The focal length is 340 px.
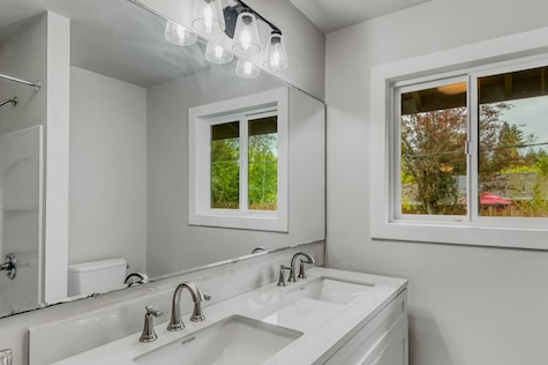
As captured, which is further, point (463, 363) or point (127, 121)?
point (463, 363)

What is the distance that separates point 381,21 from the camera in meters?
2.00

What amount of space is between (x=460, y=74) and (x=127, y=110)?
1684 mm

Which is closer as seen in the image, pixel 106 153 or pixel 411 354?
pixel 106 153

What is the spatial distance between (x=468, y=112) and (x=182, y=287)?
5.53 feet

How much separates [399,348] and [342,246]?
634mm

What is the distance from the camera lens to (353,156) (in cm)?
202

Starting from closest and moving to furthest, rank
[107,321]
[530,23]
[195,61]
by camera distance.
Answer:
1. [107,321]
2. [195,61]
3. [530,23]

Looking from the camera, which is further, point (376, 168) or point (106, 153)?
point (376, 168)

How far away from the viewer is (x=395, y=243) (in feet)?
6.13

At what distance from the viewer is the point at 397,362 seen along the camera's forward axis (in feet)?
5.02

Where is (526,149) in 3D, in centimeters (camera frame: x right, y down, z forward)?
(124, -16, 171)

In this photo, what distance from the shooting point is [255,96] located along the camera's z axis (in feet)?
5.32

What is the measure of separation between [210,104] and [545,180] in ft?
5.26

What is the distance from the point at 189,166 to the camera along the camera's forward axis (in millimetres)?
1298

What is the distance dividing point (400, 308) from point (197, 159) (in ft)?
3.96

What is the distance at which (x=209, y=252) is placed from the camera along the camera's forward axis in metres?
1.32

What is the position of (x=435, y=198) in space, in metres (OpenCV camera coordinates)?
(0.90, 0.09, 1.91)

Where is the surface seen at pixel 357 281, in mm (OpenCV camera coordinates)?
(427, 512, 1720)

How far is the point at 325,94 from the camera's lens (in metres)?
2.16

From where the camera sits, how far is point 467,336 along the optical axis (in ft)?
5.49

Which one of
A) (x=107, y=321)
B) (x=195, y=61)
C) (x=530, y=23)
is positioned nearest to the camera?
(x=107, y=321)

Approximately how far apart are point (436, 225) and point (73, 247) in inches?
65.2
